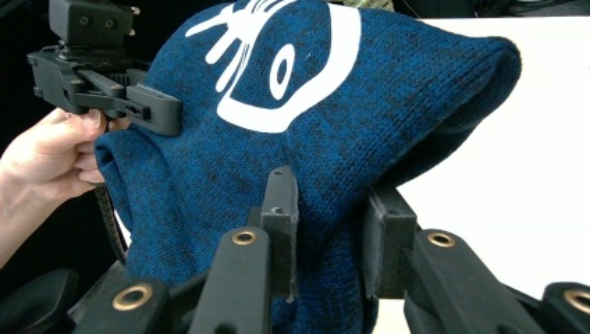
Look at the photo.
the surface at (162, 157) depth (from camera): 19.1 centimeters.
closest between the surface at (144, 216) and the surface at (41, 167): The surface at (144, 216).
depth separation the surface at (330, 155) to the surface at (508, 189): 18.7 centimeters.
3D dist the surface at (508, 189) to the surface at (162, 157): 29.0 centimeters.
point-to-point distance the surface at (144, 216)–the surface at (41, 167): 13.6 centimeters.
the surface at (312, 167) distance from viewpoint: 8.8 centimeters.
depth of the surface at (315, 177): 8.6 centimeters.
